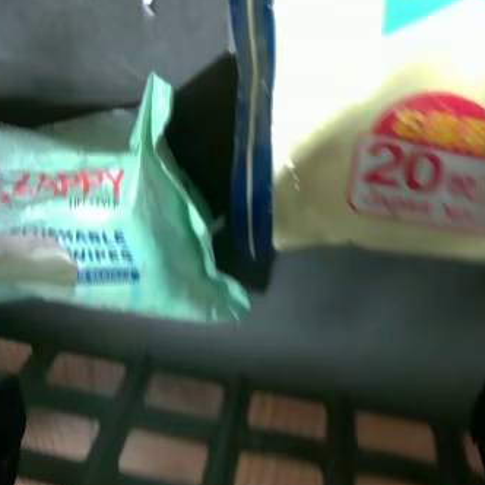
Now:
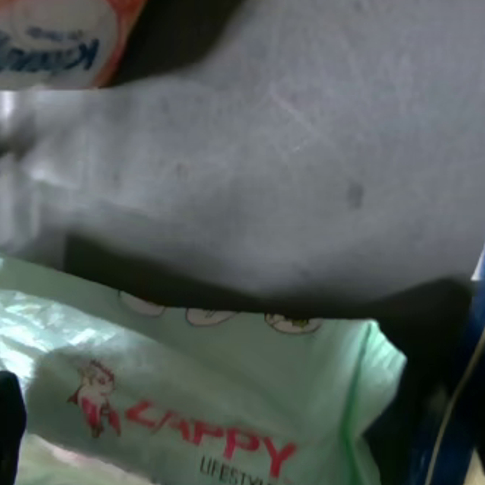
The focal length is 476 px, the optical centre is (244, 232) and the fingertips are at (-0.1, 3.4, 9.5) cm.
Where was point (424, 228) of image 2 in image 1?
[201, 20]
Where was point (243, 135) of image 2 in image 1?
out of view
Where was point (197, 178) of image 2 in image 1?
[35, 19]
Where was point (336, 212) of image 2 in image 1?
[140, 21]
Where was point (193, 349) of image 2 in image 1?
[55, 138]
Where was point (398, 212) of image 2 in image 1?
[179, 11]
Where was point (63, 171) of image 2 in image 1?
out of view
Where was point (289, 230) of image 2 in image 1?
[112, 44]
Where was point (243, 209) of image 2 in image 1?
[74, 35]
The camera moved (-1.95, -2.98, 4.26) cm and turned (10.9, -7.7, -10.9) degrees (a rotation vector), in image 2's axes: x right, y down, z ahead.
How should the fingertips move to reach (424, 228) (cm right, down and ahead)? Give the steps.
Same point in image 1: (201, 20)
Lens distortion: small
With the camera's turn undone = (201, 20) rotated by (-10.9, 7.7, 10.9) degrees = (296, 122)
Disparity in x = 296 - 424 = -128 px
Pixels from centre = 296 - 244 = 52 px
Depth = (focal length * move right - pixels from centre * move ahead) / disparity = (476 * (-1.95) - 52 * 4.26) / (-128) = (-928.2 - 221.52) / (-128) = -1149.72 / (-128) = 9.0 cm
Right of the camera = (x - centre x) * depth / focal length = (424 - 244) * 9.0 / 476 = 3.4 cm
Down from the camera = (y - centre y) * depth / focal length = (228 - 232) * 9.0 / 476 = -0.1 cm
From the fingertips = (right, down, depth) - fingertips = (3.4, -0.1, 9.0) - (-0.1, 3.4, 9.5) = (3.5, -3.5, -0.5) cm
Between the fingers? no
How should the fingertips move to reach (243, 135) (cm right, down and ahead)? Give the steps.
Same point in image 1: out of view, so can't triangulate
Estimated depth ~ 9.7 cm
Right of the camera = (x - centre x) * depth / focal length = (243 - 244) * 9.7 / 476 = 0.0 cm
Down from the camera = (y - centre y) * depth / focal length = (135 - 232) * 9.7 / 476 = -2.0 cm
From the fingertips = (right, down, depth) - fingertips = (0.0, -2.0, 9.7) - (-0.1, 3.4, 9.5) = (0.1, -5.4, 0.2) cm
Between the fingers? no
